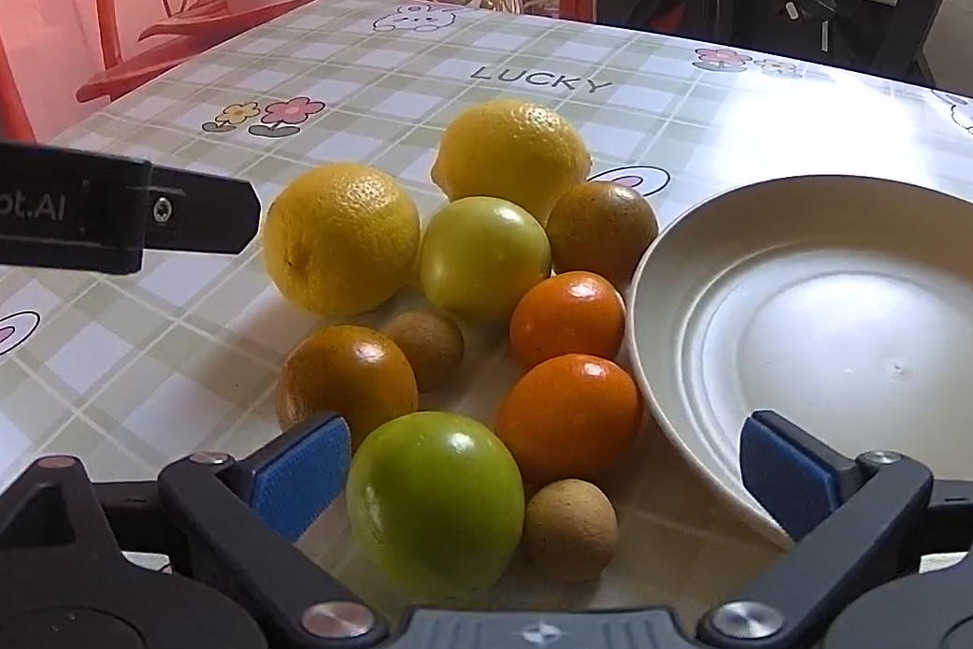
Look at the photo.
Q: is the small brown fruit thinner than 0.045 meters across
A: Yes
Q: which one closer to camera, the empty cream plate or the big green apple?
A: The big green apple
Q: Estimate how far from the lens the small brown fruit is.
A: 0.160 meters
